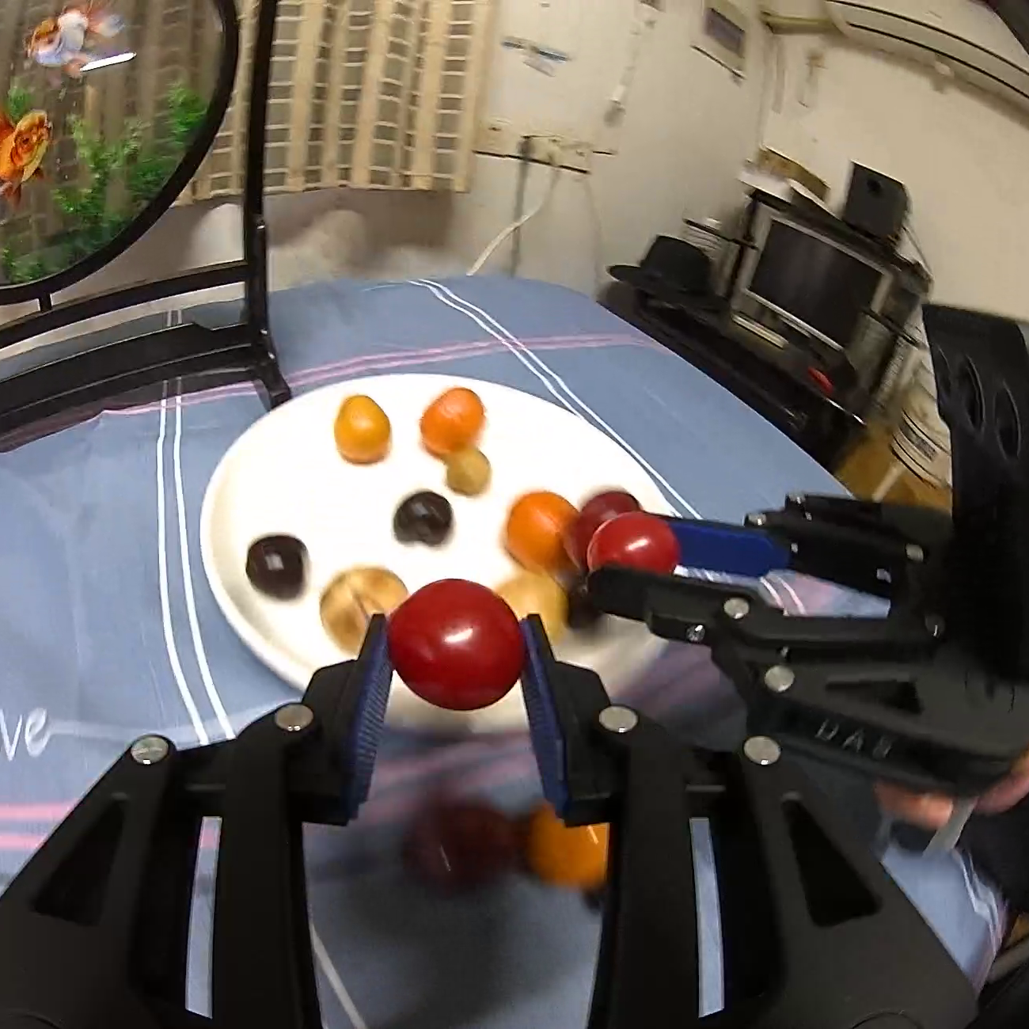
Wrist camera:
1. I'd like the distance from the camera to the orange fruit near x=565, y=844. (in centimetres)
13.1 centimetres
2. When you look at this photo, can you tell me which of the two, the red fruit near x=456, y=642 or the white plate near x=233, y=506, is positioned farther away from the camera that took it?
the white plate
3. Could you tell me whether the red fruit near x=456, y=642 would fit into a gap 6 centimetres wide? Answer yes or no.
yes
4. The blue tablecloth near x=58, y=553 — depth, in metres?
0.216 metres
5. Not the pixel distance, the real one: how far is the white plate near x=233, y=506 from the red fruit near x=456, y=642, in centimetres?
18.1 centimetres
